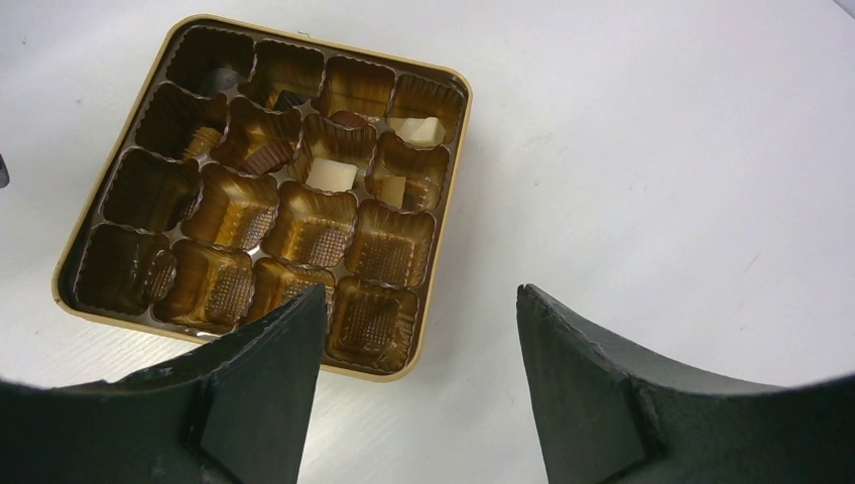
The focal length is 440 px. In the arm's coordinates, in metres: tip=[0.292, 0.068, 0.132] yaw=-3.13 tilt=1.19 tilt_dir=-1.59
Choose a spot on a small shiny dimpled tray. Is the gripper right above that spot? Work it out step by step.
Small shiny dimpled tray: pixel (297, 140)
Spot straight below the gripper: (406, 323)
Gap right in the image ≈ -0.066 m
Gap up in the image ≈ 0.107 m
Image right, in the arm's axes = (cos(yaw), sin(yaw)) = (cos(-3.13), sin(-3.13)) = (-1.000, -0.012)
Image up, in the arm's axes = (-sin(yaw), cos(yaw)) = (0.012, -1.000)
Move = gap right × image right + gap up × image up = -0.066 × (-1.000, -0.012) + 0.107 × (0.012, -1.000) = (0.067, -0.106) m
New position = tip + move = (0.292, 0.068) + (0.067, -0.106) = (0.359, -0.038) m
Distance to move = √(0.067² + (-0.106)²) = 0.125 m
Lined up (within 0.02 m)? 0.125 ≥ 0.02, so no
